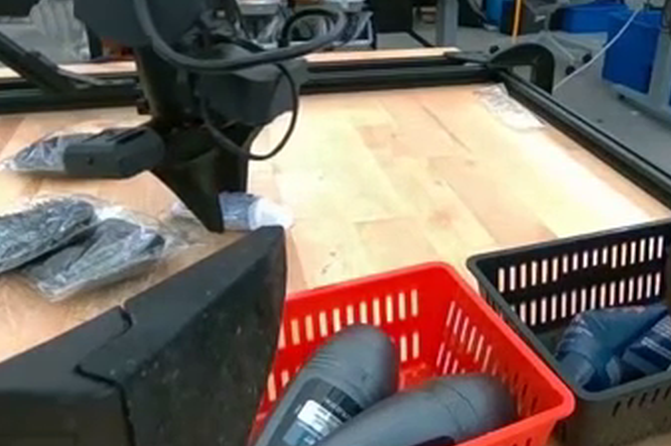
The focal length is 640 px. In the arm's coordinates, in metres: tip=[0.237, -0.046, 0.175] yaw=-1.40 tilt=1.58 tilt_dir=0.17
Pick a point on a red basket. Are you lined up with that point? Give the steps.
Red basket: at (453, 337)
Spot straight below the gripper: below the image
Gap right in the image ~ 0.014 m
Gap up in the image ~ 0.167 m
Image right, in the arm's axes = (cos(yaw), sin(yaw)) = (cos(-1.40), sin(-1.40)) = (0.170, -0.985)
Image up, in the arm's axes = (-sin(yaw), cos(yaw)) = (0.985, 0.170)
Move = gap right * image right + gap up * image up = 0.014 * (0.170, -0.985) + 0.167 * (0.985, 0.170) = (0.167, 0.015) m
Target = tip + move = (0.237, -0.046) + (0.167, 0.015) = (0.404, -0.031) m
Distance to move = sqrt(0.167**2 + 0.015**2) = 0.168 m
Lined up (within 0.02 m)? 0.168 >= 0.02, so no
